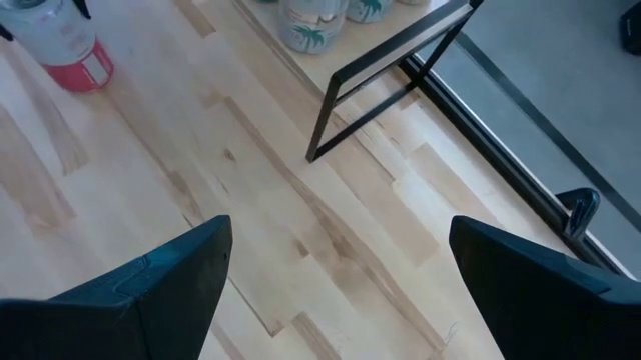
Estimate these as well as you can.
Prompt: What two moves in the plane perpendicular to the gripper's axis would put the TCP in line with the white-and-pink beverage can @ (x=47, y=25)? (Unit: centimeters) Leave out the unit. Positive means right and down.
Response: (-27, -8)

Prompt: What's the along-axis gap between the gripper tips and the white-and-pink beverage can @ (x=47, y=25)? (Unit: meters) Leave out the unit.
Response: 0.25

